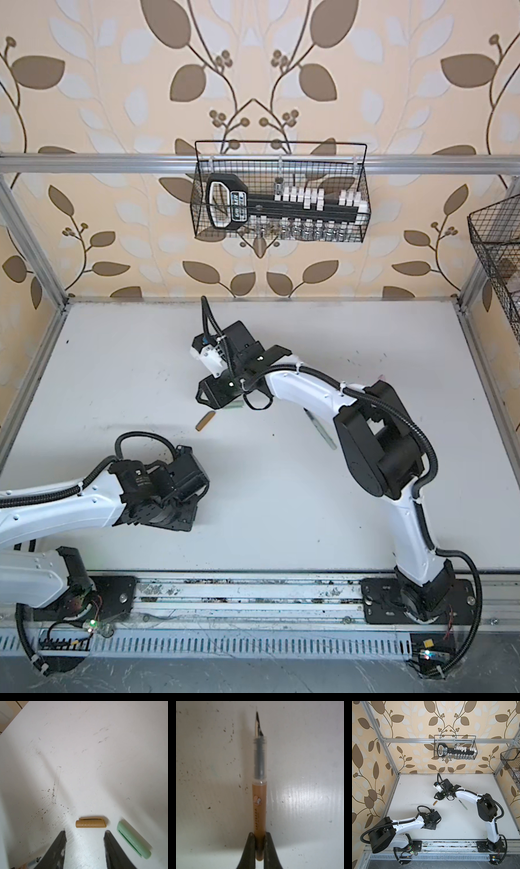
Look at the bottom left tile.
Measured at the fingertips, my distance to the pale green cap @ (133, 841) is 10 centimeters.
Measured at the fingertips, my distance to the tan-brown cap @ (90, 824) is 8 centimeters.
